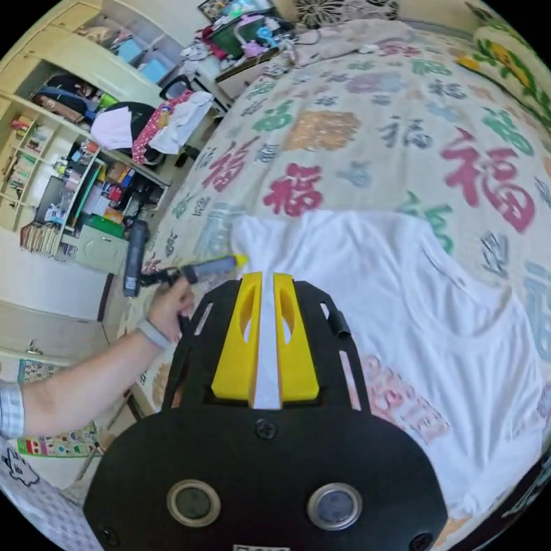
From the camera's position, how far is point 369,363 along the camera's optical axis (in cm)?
24.3

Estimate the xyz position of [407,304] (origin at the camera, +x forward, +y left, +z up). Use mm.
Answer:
(235, -185, -39)

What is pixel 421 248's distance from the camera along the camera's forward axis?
0.795 feet

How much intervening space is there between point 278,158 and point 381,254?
345 millimetres

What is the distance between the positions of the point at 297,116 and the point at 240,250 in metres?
0.439

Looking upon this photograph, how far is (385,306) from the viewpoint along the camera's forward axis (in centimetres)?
25.1

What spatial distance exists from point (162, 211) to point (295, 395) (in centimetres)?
207.5

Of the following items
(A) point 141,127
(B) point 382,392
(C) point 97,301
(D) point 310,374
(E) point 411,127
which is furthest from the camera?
(C) point 97,301

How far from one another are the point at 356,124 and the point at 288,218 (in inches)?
11.71

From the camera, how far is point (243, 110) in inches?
25.39

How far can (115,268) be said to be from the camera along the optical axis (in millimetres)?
1746

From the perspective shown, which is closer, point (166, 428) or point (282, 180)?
point (166, 428)

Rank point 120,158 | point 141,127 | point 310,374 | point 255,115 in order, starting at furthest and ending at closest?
point 120,158 > point 141,127 > point 255,115 > point 310,374

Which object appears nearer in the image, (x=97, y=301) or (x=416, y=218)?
(x=416, y=218)

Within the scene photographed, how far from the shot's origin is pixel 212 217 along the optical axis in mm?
499

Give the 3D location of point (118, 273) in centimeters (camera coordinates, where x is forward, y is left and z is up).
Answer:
(178.7, 179.1, 3.5)

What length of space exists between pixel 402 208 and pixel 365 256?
11.0cm

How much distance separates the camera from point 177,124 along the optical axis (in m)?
0.809

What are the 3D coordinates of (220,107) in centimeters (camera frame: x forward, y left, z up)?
(130.2, 47.4, 148.0)

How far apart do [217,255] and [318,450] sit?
0.445 metres

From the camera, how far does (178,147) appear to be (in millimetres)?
855

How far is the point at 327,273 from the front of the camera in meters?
0.307
